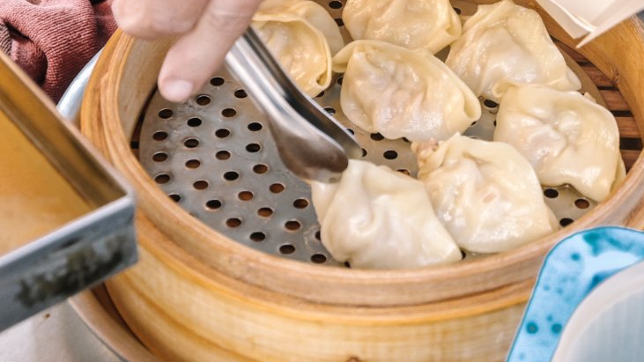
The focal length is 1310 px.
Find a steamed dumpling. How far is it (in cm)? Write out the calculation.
Pixel: (381, 219)
Opposite edges: (310, 186), (460, 254)
Span in the image = √((460 - 310)² + (254 - 186)²) = 165 px
Actual span ≈ 7.7 cm
Depth = focal length · actual span / span in the image = 1310 · 7.7 / 165 = 61.1 cm
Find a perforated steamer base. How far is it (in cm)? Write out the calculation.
Pixel: (265, 191)
Opposite edges: (145, 166), (639, 135)
Span in the image = √((639 - 145)² + (166 - 135)²) = 495 px
Actual span ≈ 24.9 cm
Depth = focal length · actual span / span in the image = 1310 · 24.9 / 495 = 65.9 cm
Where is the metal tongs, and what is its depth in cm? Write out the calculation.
Pixel: (292, 114)
Opposite edges: (235, 43), (339, 177)
Span in the image = √((339 - 235)² + (177 - 43)²) = 170 px
Actual span ≈ 7.8 cm
Depth = focal length · actual span / span in the image = 1310 · 7.8 / 170 = 60.1 cm
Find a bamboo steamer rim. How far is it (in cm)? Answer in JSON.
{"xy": [386, 282], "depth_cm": 54.5}
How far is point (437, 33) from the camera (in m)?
0.732
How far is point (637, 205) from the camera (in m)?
0.600
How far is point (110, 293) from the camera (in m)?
0.618
